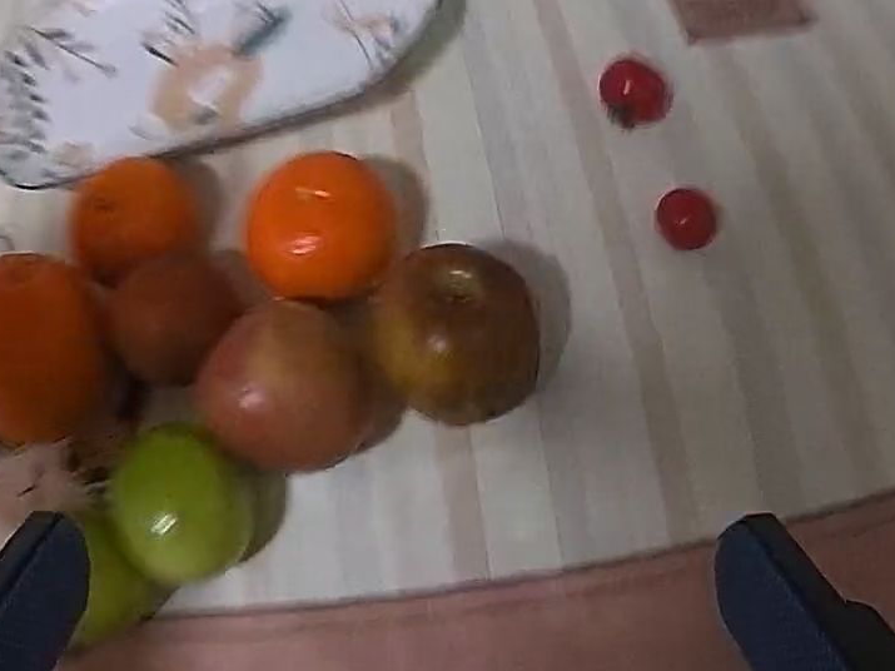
Input: A bar sliding in from the right side of the image would reach which one last, the small card at pixel [742, 0] or the dark red apple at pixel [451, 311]?
Output: The dark red apple.
Input: Measuring how far the small card at pixel [742, 0] is from the dark red apple, with the tape's end hooked on the dark red apple, which way does the tape run across the photo: right or left?
Output: Right.
